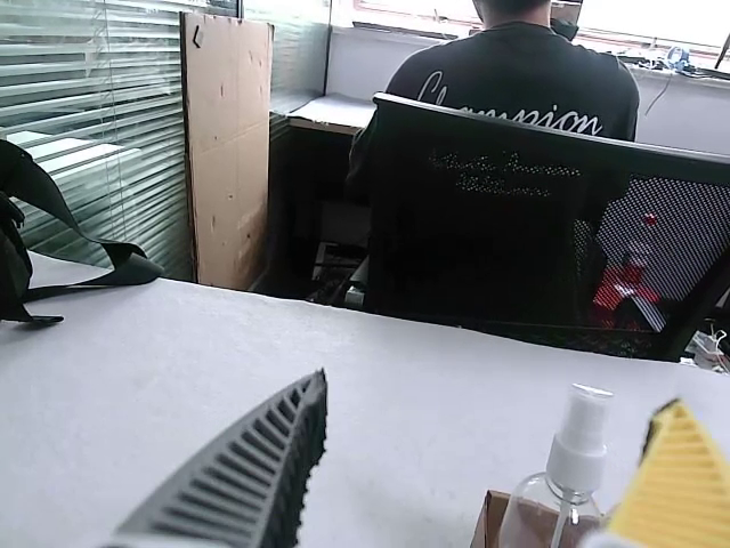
[INFO] the sprayer bottle camera range: 22.1cm.
[INFO] point column 6, row 493 range from camera: 30.8cm.
[INFO] more remote of point column 35, row 451 and the black strap: The black strap.
